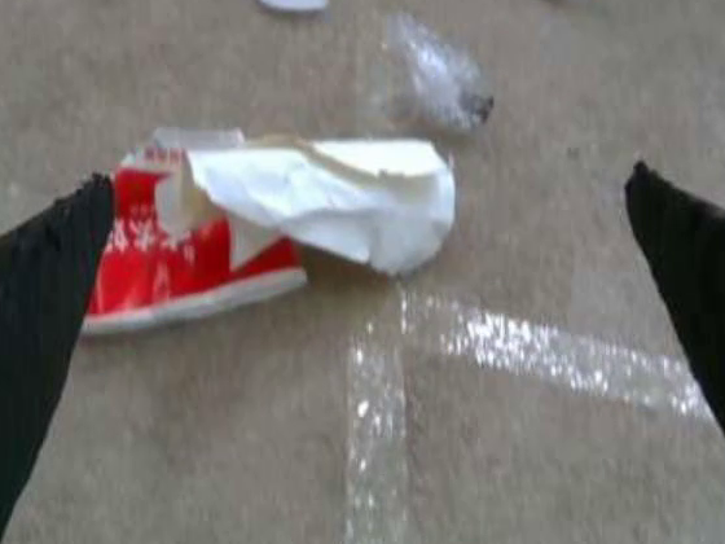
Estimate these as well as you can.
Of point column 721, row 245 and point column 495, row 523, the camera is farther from point column 495, row 523.
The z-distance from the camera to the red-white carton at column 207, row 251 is 42.9 centimetres.
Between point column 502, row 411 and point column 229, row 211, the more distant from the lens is point column 502, row 411.
